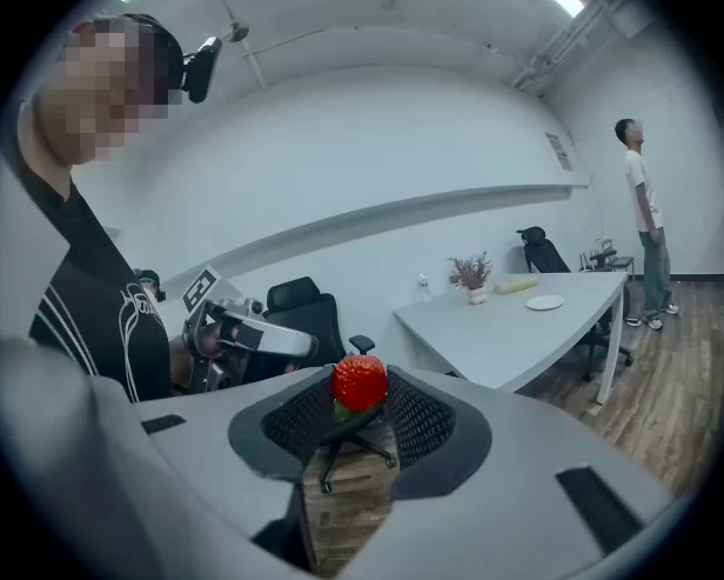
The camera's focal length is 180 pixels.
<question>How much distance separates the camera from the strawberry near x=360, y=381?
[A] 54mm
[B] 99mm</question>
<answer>[B]</answer>
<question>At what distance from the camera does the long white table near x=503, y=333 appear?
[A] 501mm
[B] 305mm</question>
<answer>[A]</answer>
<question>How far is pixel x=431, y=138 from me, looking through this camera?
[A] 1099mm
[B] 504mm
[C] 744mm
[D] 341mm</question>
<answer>[A]</answer>
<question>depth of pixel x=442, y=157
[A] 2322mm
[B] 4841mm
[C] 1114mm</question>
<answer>[C]</answer>
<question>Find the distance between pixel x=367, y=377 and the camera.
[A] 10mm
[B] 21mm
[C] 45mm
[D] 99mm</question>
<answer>[D]</answer>
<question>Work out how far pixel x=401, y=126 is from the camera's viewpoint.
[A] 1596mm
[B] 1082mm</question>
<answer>[B]</answer>
